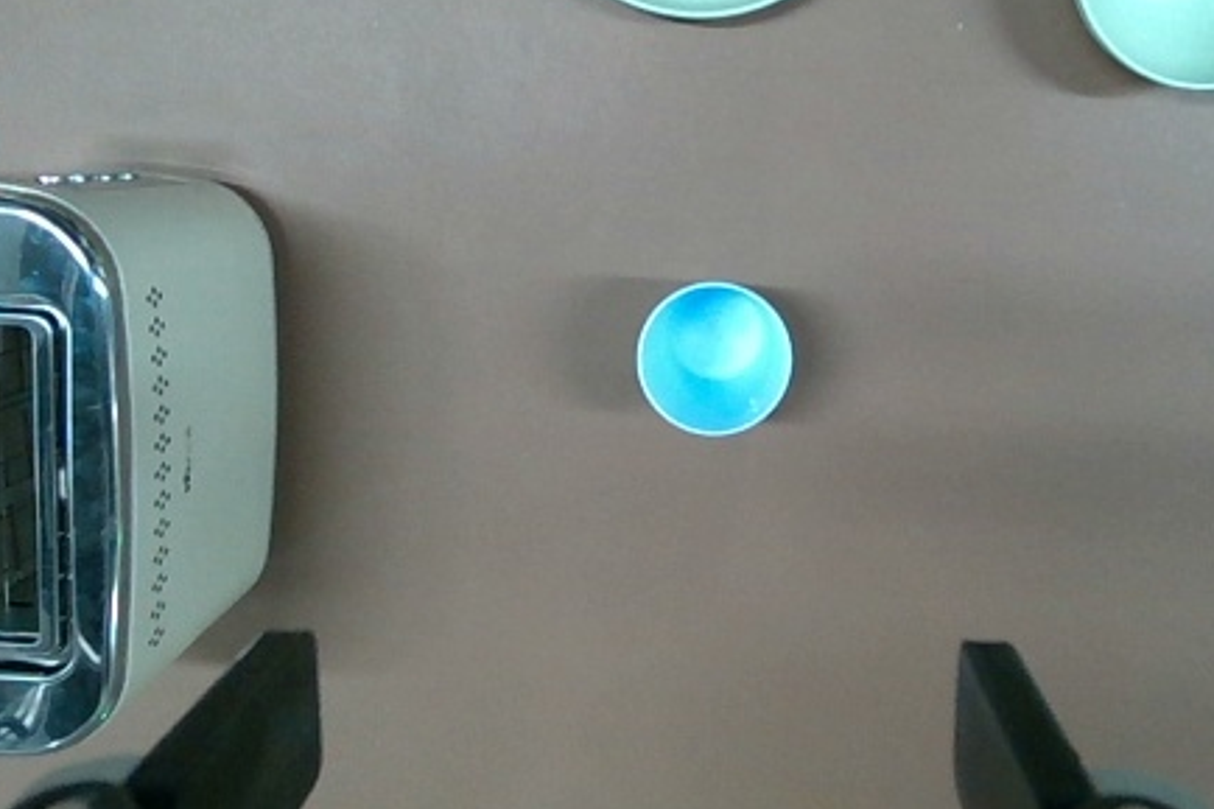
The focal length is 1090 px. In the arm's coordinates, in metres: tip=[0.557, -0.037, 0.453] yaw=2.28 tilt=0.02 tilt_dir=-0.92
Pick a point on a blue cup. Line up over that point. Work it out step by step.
Blue cup: at (714, 348)
Where the gripper would land: (705, 330)
Gap right in the picture ≈ 0.005 m
Gap up in the picture ≈ -0.011 m
Picture right, in the arm's axes = (cos(yaw), sin(yaw)) = (cos(2.28), sin(2.28)) = (-0.651, 0.759)
Picture up, in the arm's axes = (-sin(yaw), cos(yaw)) = (-0.759, -0.651)
Move = gap right × picture right + gap up × picture up = 0.005 × (-0.651, 0.759) + (-0.011) × (-0.759, -0.651) = (0.005, 0.011) m
New position = tip + move = (0.557, -0.037) + (0.005, 0.011) = (0.562, -0.026) m
Length of the move = √(0.005² + 0.011²) = 0.012 m
Lined up before moving (within 0.02 m)? 0.012 < 0.02, so yes
